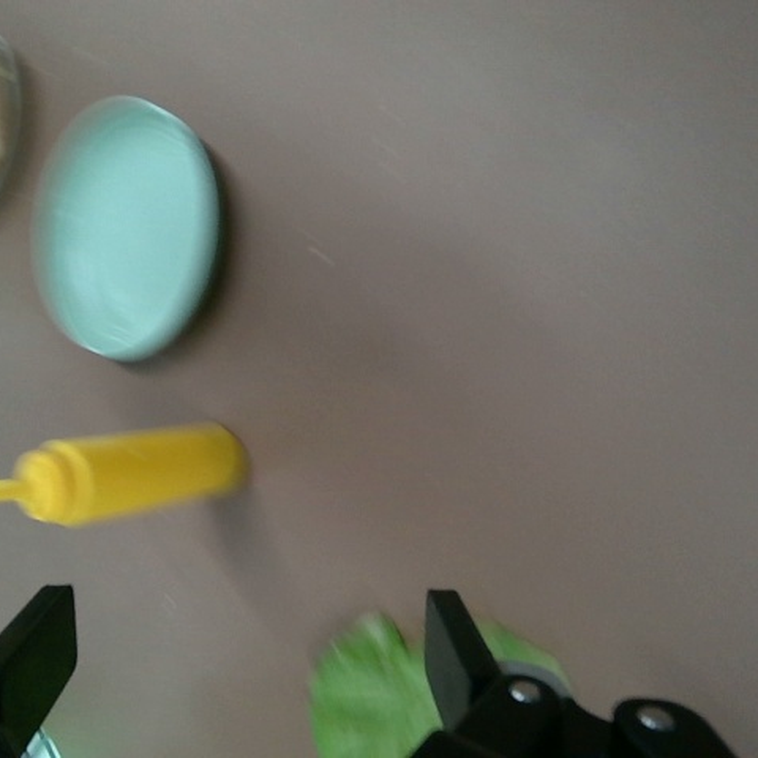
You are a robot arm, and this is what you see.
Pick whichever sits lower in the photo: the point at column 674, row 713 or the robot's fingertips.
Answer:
the point at column 674, row 713
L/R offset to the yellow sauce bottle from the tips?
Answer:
left by 11.0 centimetres
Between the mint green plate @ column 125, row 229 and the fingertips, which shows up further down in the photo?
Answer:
the fingertips
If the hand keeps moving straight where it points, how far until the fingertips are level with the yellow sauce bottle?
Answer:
17.1 centimetres
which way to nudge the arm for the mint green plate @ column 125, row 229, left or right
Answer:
left
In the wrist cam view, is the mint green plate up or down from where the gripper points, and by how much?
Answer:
up by 14.4 centimetres
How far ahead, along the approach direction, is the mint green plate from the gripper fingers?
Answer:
35.1 centimetres
